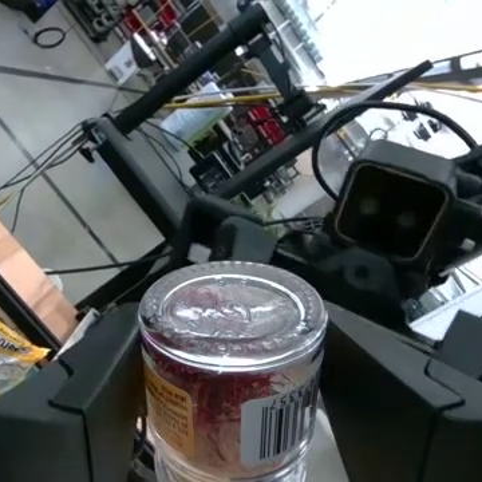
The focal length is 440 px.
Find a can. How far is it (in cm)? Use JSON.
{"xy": [226, 382], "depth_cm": 7.8}
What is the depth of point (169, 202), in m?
0.971
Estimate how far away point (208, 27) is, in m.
4.521
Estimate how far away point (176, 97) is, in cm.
102.0
